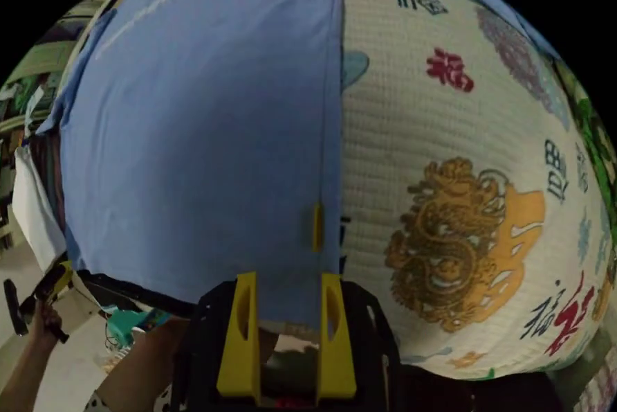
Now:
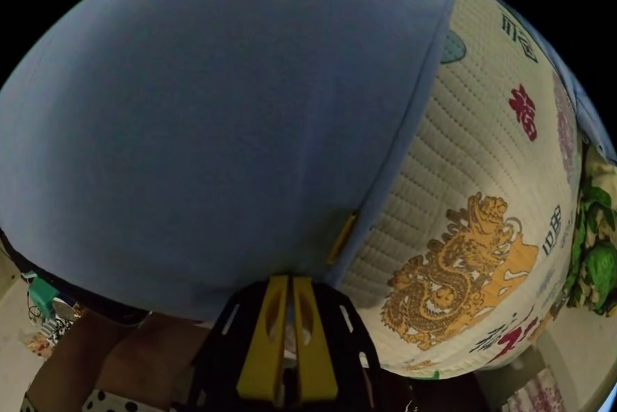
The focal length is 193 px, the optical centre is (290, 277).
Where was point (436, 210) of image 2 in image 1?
[397, 190]
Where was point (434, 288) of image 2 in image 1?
[434, 262]
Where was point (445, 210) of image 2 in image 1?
[406, 187]
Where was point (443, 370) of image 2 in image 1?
[498, 366]
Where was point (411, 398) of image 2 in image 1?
[472, 408]
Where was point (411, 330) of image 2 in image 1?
[426, 307]
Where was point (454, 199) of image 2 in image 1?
[411, 176]
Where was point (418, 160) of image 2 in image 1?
[364, 160]
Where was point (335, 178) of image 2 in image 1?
[306, 193]
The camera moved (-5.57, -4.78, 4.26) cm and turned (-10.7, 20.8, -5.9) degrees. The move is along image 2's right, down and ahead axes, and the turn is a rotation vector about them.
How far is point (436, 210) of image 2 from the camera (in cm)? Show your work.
Same point in image 1: (397, 190)
Lens distortion: too large to triangulate
Depth by eye ≈ 10.8 cm
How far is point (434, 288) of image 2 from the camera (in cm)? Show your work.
Same point in image 1: (434, 262)
Lens distortion: too large to triangulate
Depth by eye ≈ 14.5 cm
